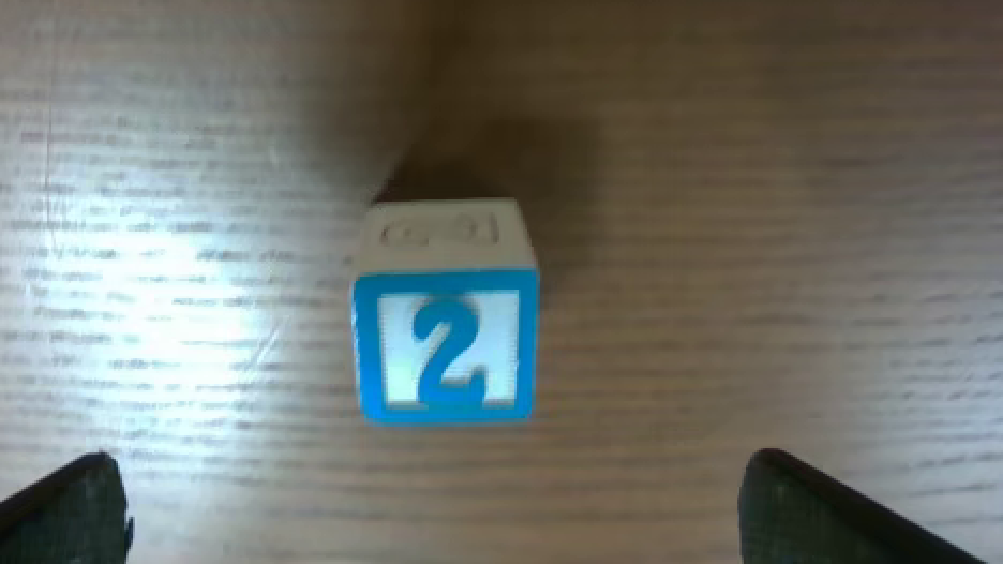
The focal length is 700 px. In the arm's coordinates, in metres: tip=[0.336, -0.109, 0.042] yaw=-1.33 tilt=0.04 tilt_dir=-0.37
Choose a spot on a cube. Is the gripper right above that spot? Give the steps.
Cube: at (444, 288)
Where the gripper would land: (418, 398)
Error right in the picture ≈ 0.004 m
Error up in the picture ≈ 0.021 m
Picture right, in the arm's axes = (cos(yaw), sin(yaw)) = (cos(-1.33), sin(-1.33)) = (0.238, -0.971)
Picture up, in the arm's axes = (-sin(yaw), cos(yaw)) = (0.971, 0.238)
Move = error right × picture right + error up × picture up = 0.004 × (0.238, -0.971) + 0.021 × (0.971, 0.238) = (0.021, 0.001) m
Goal = tip + move = (0.336, -0.109) + (0.021, 0.001) = (0.357, -0.108) m
Length of the move = √(0.021² + 0.001²) = 0.021 m
Lined up (within 0.02 m)? 0.021 ≥ 0.02, so no
